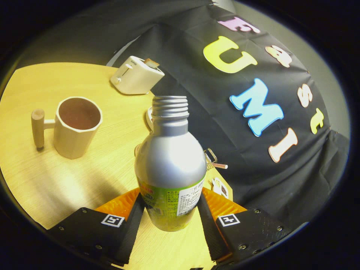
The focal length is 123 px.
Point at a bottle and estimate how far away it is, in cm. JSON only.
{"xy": [169, 165], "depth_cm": 8.2}
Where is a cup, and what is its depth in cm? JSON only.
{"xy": [78, 125], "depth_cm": 21.3}
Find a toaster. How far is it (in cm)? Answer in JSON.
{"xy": [135, 75], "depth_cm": 40.8}
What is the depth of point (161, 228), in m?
0.13
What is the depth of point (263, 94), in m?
0.56
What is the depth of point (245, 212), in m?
0.07
